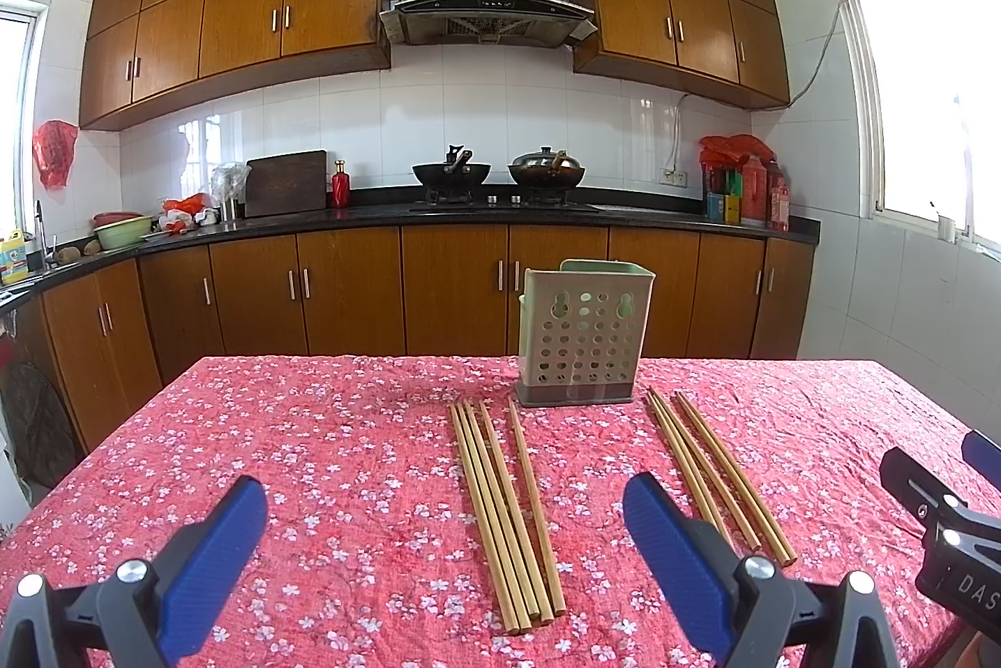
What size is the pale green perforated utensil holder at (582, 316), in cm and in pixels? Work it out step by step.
Physical size ~ 15.4 cm
Opposite edges: (583, 404), (588, 259)
Size in the image = sqrt((588 - 583)**2 + (404 - 259)**2) = 145 px
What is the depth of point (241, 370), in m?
0.518
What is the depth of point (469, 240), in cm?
143.7
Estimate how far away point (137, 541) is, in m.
0.235
